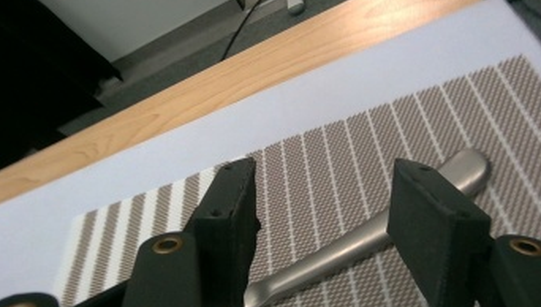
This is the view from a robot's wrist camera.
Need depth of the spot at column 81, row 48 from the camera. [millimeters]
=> The spot at column 81, row 48 appears at a camera distance of 1747 millimetres.
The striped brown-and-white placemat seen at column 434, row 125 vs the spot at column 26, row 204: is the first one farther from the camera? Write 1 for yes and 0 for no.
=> 0
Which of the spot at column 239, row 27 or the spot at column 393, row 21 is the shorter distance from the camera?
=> In the depth comparison of the spot at column 239, row 27 and the spot at column 393, row 21, the closer one is the spot at column 393, row 21.
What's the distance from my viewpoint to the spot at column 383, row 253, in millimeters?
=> The image puts the spot at column 383, row 253 at a depth of 142 millimetres.
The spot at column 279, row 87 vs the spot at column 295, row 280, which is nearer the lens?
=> Depth-wise, of the spot at column 279, row 87 and the spot at column 295, row 280, the nearer is the spot at column 295, row 280.
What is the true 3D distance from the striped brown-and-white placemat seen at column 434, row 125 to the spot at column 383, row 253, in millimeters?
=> A straight line from the striped brown-and-white placemat seen at column 434, row 125 to the spot at column 383, row 253 would be 67 millimetres long.
